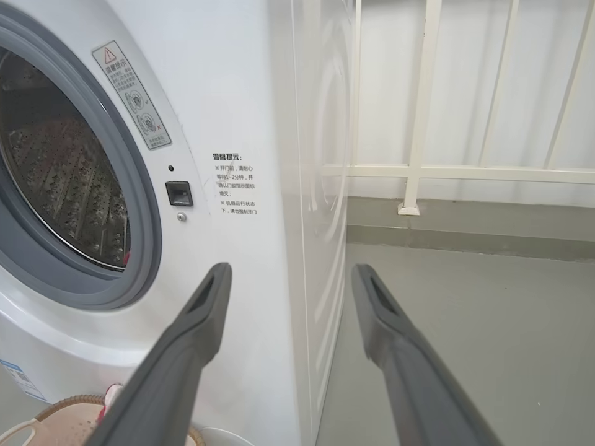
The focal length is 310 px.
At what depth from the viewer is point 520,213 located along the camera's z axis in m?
1.099

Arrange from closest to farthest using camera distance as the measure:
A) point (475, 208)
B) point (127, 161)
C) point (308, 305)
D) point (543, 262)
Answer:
1. point (127, 161)
2. point (308, 305)
3. point (543, 262)
4. point (475, 208)

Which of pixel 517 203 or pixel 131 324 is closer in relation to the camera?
pixel 131 324

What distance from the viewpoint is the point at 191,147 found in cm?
21.2

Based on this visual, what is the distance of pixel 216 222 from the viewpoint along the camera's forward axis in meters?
0.234

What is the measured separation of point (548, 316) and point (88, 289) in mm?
950

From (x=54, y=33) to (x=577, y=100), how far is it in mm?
1265

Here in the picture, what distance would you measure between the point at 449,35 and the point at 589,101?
1.500 feet

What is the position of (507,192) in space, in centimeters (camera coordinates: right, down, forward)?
(77.8, -11.0, 117.0)

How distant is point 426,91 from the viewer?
96.7 cm

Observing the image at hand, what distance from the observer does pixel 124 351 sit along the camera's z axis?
1.223 feet

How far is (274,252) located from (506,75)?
1.053m

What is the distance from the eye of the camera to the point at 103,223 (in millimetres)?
605

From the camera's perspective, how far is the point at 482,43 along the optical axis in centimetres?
99.9

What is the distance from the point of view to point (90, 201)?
601 millimetres

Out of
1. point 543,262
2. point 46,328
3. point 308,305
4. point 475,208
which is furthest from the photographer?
point 475,208

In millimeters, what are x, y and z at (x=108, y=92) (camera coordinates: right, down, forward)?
(-146, -100, 232)

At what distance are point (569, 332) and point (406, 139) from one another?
778 millimetres

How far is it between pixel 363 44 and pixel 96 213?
100.9 cm

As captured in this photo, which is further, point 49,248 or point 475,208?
point 475,208

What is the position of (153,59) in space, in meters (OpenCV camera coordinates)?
(-0.092, -0.104, 0.195)

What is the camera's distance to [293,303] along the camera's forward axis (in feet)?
0.861

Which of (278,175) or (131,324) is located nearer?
(278,175)
